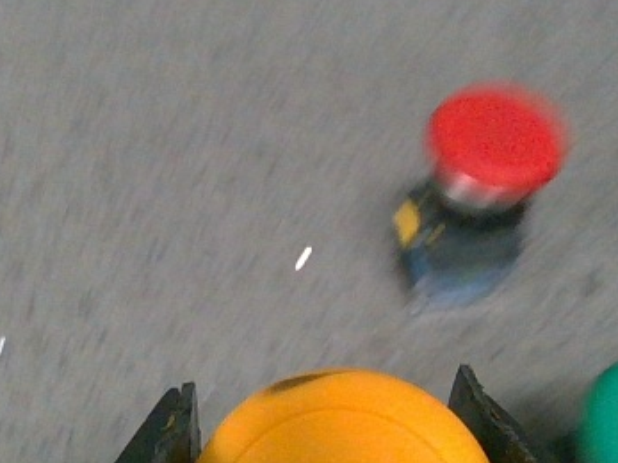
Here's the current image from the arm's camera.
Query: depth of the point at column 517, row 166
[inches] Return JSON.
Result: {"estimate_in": 8.1}
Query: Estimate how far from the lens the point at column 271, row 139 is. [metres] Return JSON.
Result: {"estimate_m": 0.308}
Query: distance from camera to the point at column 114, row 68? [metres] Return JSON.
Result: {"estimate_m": 0.331}
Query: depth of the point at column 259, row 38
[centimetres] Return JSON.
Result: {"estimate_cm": 34.7}
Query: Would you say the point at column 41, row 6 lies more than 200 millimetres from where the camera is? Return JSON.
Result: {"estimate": true}
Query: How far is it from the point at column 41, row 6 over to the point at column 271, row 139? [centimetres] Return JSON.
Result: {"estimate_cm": 15.2}
